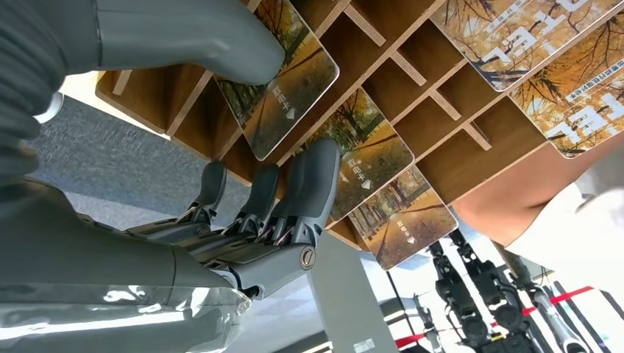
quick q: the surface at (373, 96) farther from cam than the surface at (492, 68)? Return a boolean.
true
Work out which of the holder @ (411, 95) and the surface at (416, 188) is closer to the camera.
the holder @ (411, 95)
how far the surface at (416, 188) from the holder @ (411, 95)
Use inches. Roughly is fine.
approximately 2 inches
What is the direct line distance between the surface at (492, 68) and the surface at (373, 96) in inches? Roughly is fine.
approximately 2 inches
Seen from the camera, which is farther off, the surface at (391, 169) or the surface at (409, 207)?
the surface at (409, 207)
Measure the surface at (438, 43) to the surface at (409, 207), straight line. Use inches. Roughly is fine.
approximately 3 inches
